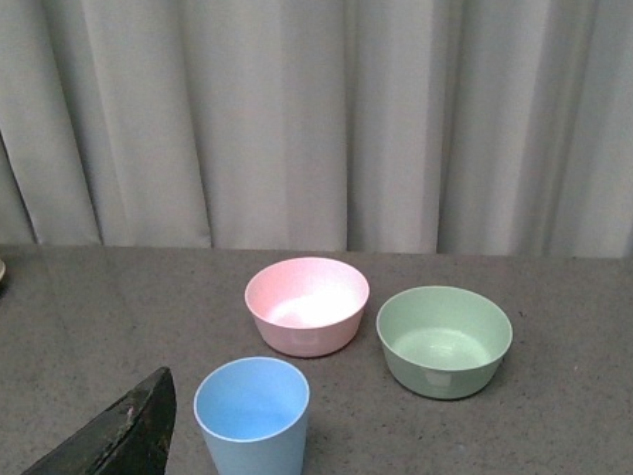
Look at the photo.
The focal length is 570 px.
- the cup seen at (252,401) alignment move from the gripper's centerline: Left: 8 centimetres, down: 23 centimetres.
